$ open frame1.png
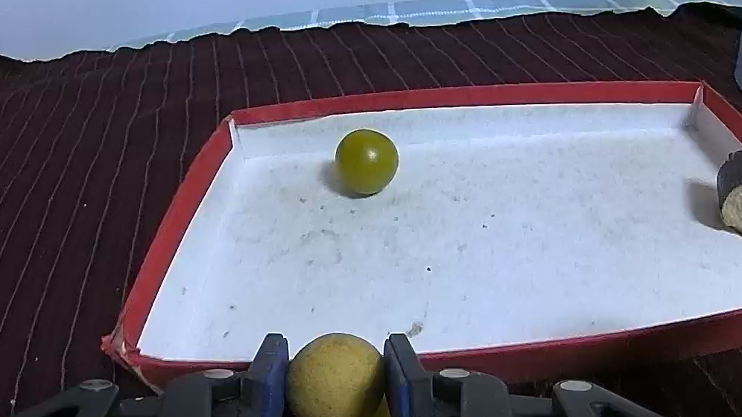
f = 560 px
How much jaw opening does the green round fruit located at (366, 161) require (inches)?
1.4 inches
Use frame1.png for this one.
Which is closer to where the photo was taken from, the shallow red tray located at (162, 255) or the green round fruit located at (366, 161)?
the shallow red tray
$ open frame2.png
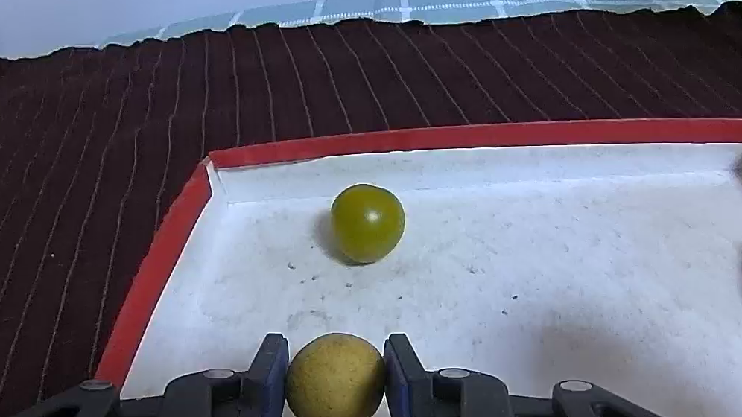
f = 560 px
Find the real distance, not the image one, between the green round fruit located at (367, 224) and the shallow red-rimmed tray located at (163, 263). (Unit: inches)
3.6 inches
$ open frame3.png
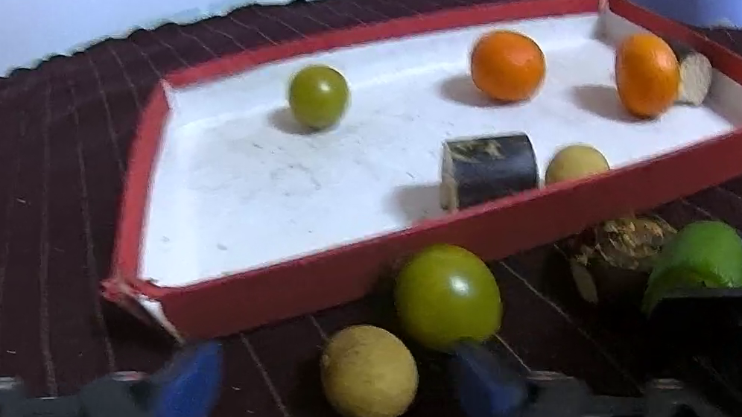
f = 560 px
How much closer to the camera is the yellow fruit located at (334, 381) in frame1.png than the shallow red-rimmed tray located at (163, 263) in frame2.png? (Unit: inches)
4.2 inches
